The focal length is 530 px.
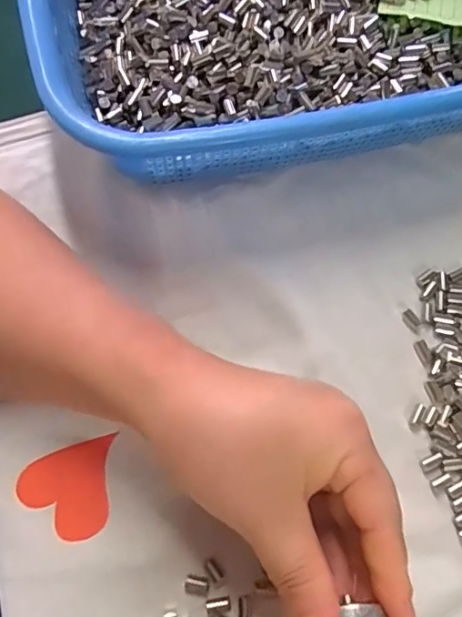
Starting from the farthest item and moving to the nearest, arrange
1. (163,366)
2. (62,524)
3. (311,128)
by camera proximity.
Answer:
(62,524) > (311,128) > (163,366)

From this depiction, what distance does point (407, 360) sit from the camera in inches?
10.86

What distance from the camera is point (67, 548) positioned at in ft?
0.823

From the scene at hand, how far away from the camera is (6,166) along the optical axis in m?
0.297

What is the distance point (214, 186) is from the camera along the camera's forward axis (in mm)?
296

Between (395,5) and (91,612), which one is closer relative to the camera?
(91,612)

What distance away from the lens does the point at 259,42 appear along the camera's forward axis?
0.279m

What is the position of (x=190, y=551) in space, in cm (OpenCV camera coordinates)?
(-1.8, 11.0, 25.0)

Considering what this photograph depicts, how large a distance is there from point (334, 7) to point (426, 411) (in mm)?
225

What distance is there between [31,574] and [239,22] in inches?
11.48

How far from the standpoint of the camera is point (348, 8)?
0.282 metres

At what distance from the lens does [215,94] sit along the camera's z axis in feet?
0.875

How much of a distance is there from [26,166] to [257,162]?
130 millimetres

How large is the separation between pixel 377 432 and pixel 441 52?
0.212m

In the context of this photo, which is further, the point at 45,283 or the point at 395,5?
the point at 395,5

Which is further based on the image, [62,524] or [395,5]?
[395,5]

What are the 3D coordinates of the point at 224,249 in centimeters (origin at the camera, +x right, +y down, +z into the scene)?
(-0.3, -3.2, 28.1)

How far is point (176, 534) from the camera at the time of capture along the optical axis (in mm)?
252

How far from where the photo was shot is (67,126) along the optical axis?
0.226 m

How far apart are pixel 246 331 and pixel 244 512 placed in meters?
0.102

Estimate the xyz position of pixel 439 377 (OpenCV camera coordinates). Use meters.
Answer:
(0.109, 0.035, 0.272)

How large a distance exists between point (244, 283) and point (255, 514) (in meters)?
0.121

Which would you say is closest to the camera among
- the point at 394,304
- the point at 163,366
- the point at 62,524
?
the point at 163,366
